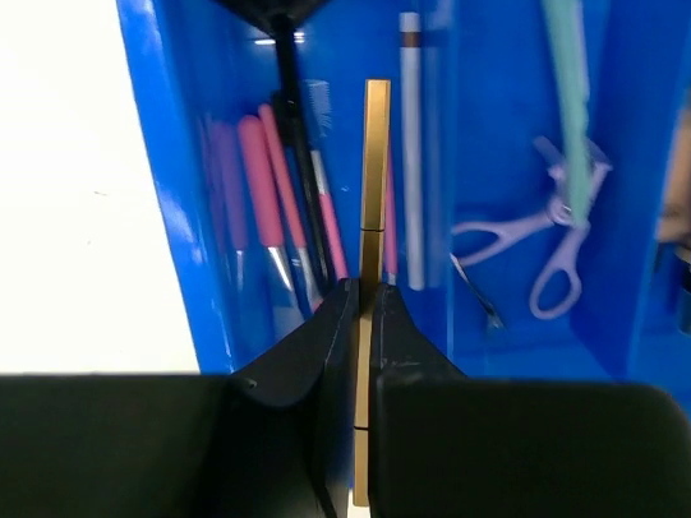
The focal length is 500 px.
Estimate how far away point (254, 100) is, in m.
0.209
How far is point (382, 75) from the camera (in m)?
0.211
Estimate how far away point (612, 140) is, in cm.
21.6
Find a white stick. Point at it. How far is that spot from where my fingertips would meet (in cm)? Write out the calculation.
Where the fingertips would meet: at (365, 293), depth ≈ 14.9 cm
White stick: at (409, 21), depth ≈ 19.8 cm
Ahead = object depth - fingertip depth = 19.8 - 14.9 = 4.9 cm
Right of the fingertips ≈ 1.5 cm
Down from the fingertips ≈ -10.2 cm
Straight-line distance = √(ahead² + right² + down²) = √(4.9² + 1.5² + (-10.2)²) = 11.4 cm
